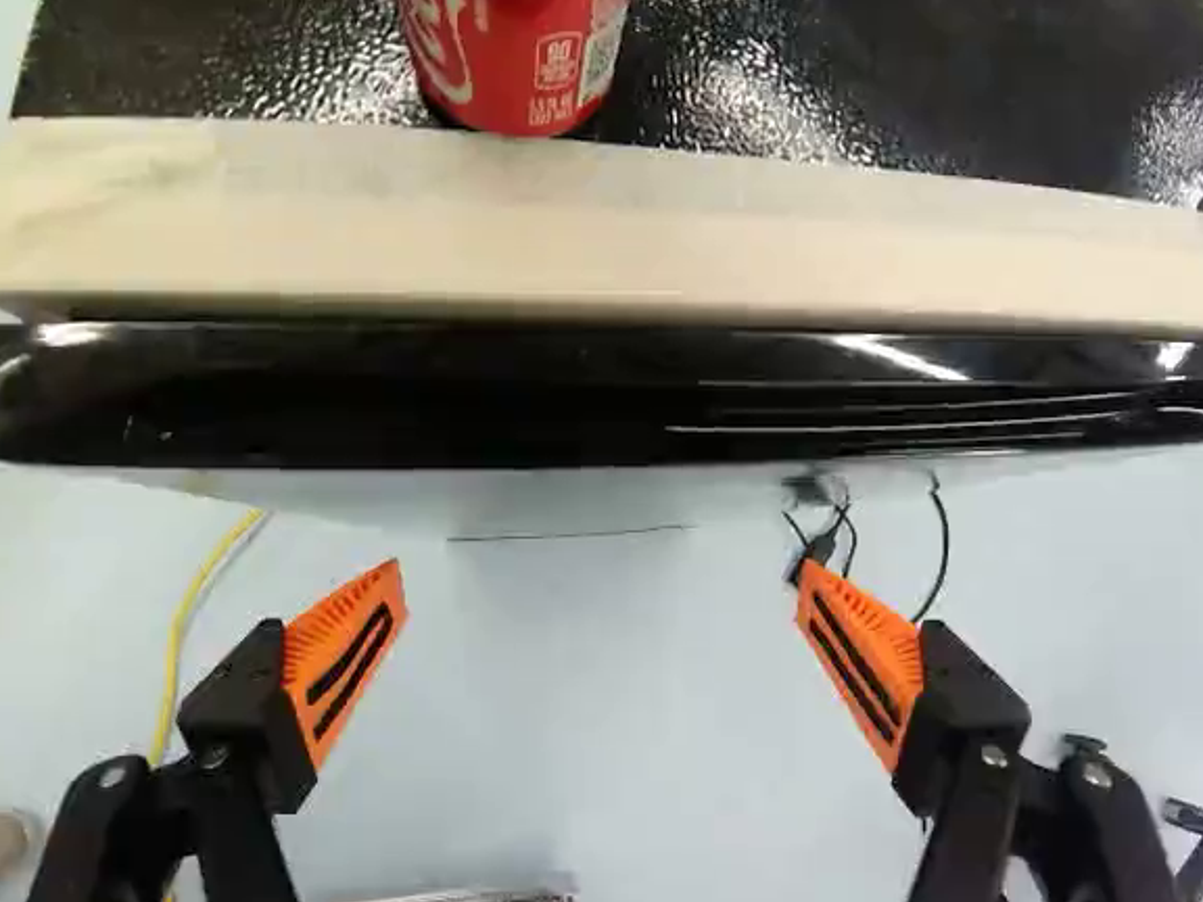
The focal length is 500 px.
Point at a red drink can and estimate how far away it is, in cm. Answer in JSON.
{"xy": [523, 34], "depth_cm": 11.9}
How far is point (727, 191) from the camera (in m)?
0.160
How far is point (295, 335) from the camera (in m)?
0.134
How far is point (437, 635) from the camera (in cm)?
84.4
